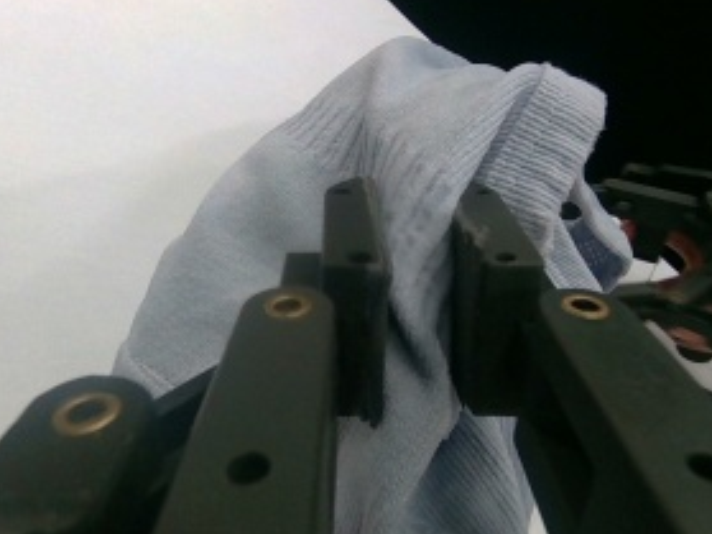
Find the depth of pixel [289, 44]. Answer in a sentence.

The estimated depth of pixel [289, 44] from the camera is 0.384m.

quick check: pixel [488, 205] or pixel [386, 149] closer to cam? Answer in a sentence.

Looking at pixel [488, 205] and pixel [386, 149], what sits nearer the lens is pixel [488, 205].

Distance from camera to pixel [197, 402]: does it exceed 0.2m? Reply YES or NO.

NO

Which lies at a shorter distance from the camera: pixel [317, 318] or pixel [422, 376]? Answer in a sentence.

Looking at pixel [317, 318] and pixel [422, 376], the camera sits closer to pixel [317, 318].

From the camera, how far is pixel [488, 126]? Answer in a sentence.

In this image, the depth of pixel [488, 126] is roughly 0.117m.

